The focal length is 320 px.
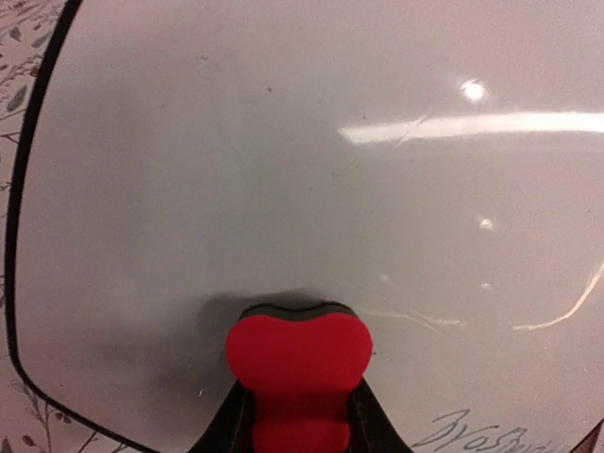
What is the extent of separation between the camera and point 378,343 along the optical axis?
0.109 metres

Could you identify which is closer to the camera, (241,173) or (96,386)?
(241,173)

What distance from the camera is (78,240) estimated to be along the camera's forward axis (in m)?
0.100

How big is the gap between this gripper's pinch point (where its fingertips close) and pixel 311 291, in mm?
31

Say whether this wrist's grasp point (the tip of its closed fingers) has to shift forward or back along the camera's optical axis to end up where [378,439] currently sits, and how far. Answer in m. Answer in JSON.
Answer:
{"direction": "back", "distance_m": 0.033}

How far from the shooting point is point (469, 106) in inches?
3.46

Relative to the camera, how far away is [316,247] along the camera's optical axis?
0.100m

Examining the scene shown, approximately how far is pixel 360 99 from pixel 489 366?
122mm

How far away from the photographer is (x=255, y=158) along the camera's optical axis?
0.305 ft

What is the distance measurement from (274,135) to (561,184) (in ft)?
0.354

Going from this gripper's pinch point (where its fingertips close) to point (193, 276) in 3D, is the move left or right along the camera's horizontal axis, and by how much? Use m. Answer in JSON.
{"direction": "left", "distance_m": 0.035}

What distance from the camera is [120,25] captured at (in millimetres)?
82

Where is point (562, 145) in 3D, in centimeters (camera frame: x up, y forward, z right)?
(2.9, 9.1, 9.9)

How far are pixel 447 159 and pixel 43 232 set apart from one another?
0.149 metres

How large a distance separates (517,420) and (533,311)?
0.271 ft

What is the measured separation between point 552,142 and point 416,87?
5.9cm

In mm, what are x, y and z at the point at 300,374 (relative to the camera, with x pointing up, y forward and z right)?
(-39, 77, 0)

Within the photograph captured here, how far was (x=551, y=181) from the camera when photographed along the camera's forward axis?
0.094m

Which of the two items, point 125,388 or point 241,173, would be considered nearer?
point 241,173

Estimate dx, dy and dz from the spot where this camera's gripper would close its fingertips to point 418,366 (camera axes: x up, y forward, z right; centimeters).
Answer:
(-0.5, 1.9, 4.7)

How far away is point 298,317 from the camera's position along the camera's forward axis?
3.25 inches

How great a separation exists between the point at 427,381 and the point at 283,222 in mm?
89

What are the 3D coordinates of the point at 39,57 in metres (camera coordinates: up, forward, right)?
(0.062, 0.083, -0.098)

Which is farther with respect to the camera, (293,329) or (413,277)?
(413,277)

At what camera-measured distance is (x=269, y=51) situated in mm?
85
